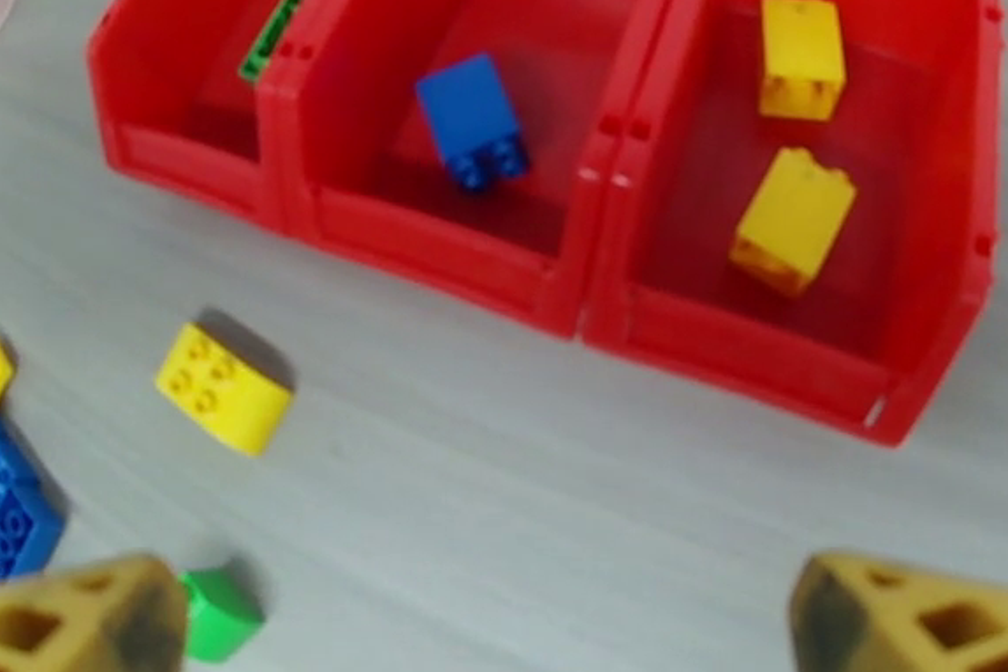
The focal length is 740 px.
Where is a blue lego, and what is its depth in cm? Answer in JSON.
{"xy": [474, 127], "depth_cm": 27.8}
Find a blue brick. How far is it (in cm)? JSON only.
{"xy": [25, 528], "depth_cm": 28.1}
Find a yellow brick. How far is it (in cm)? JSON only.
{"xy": [801, 87], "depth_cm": 26.3}
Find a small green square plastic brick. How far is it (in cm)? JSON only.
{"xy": [226, 618], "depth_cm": 24.8}
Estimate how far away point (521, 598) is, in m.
0.25
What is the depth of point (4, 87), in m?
0.41
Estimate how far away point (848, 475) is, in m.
0.24
